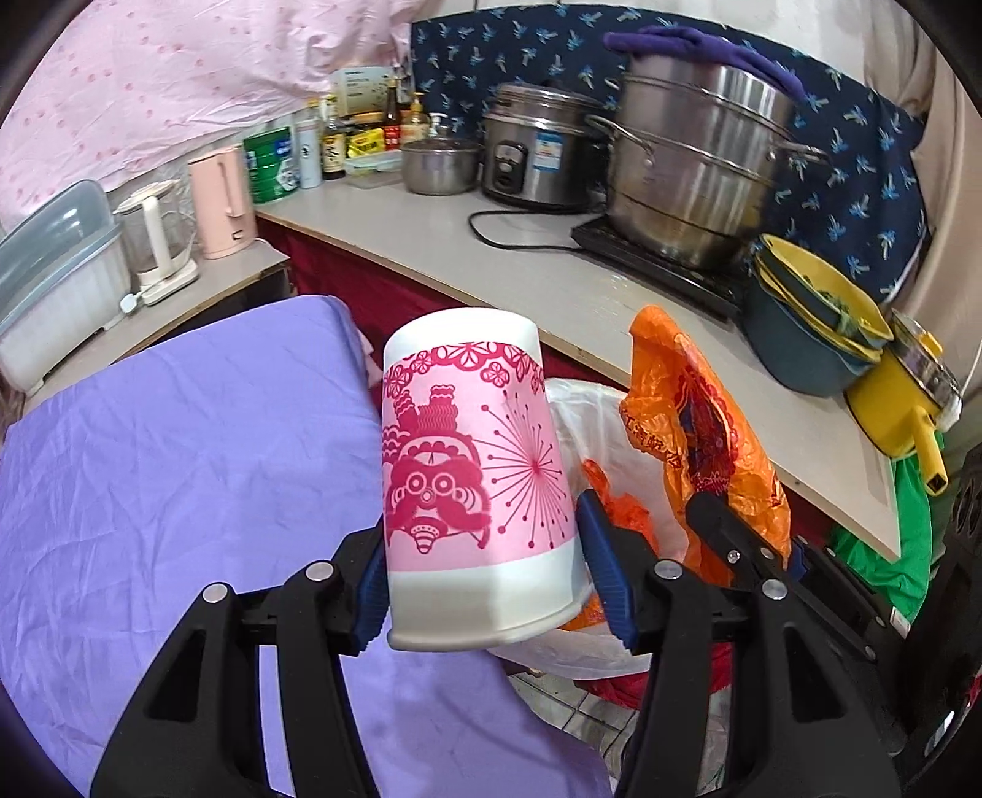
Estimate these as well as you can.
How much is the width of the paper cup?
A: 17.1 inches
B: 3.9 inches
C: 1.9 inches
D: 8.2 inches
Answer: C
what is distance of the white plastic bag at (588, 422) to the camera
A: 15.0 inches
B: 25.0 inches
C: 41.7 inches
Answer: A
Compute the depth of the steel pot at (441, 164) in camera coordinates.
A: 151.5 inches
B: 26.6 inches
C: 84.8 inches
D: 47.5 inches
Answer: B
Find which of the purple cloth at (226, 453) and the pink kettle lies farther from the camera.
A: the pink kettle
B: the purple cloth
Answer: A
